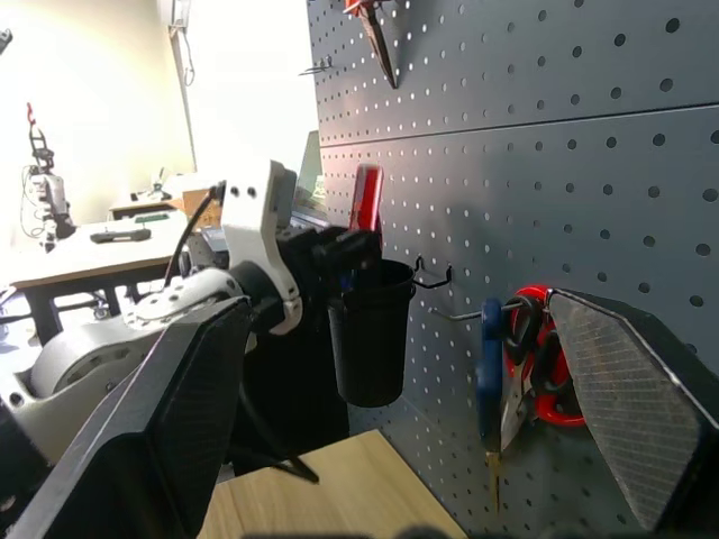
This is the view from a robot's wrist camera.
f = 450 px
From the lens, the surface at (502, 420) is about 32.3 cm away.
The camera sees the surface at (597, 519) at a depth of 27.5 cm.
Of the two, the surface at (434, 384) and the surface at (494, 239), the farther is the surface at (434, 384).
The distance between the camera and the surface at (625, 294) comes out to 22.7 cm.
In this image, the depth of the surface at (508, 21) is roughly 26.5 cm.
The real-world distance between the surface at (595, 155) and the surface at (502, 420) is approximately 19.5 cm.
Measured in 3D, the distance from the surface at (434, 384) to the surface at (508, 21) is 31.8 cm.
